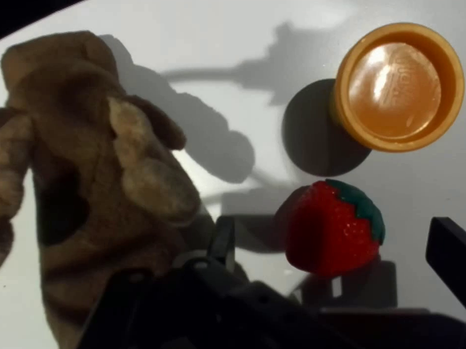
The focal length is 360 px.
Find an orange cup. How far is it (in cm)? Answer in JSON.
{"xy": [396, 90], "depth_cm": 15.0}
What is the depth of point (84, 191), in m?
0.14
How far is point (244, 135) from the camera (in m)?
0.20
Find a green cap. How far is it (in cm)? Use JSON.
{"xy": [369, 210], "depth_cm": 16.7}
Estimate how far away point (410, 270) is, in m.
0.21
